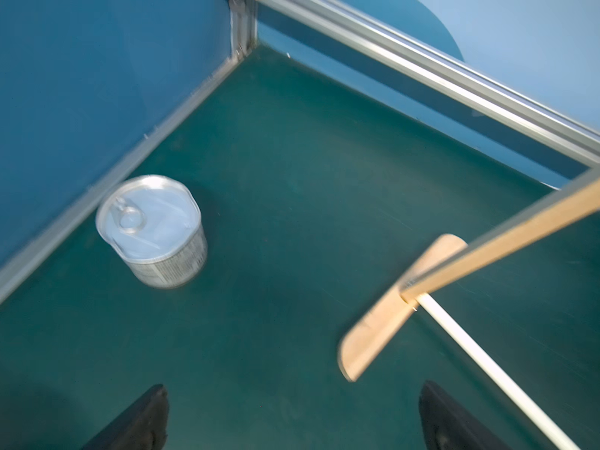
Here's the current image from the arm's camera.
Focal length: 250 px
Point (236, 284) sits 10.0 inches from the camera.
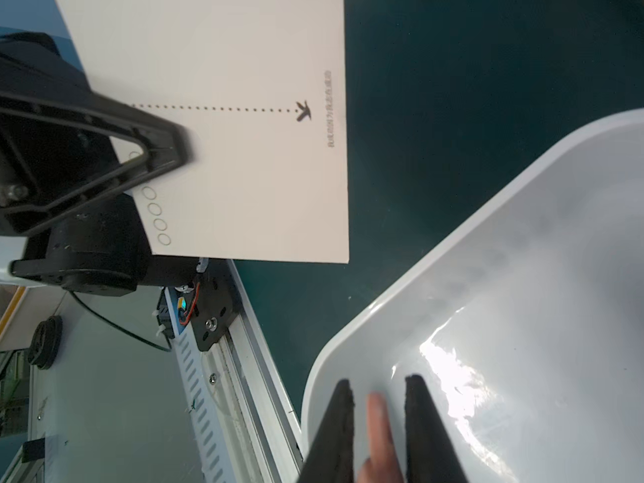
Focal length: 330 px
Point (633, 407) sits 5.8 inches from the camera.
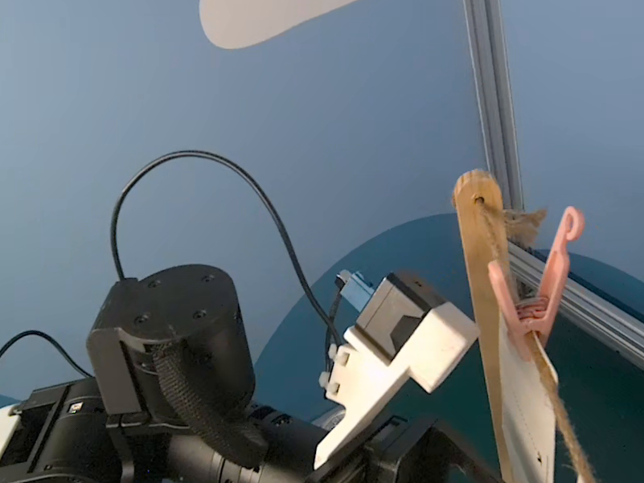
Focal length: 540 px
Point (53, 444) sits 11.0 inches from the camera.
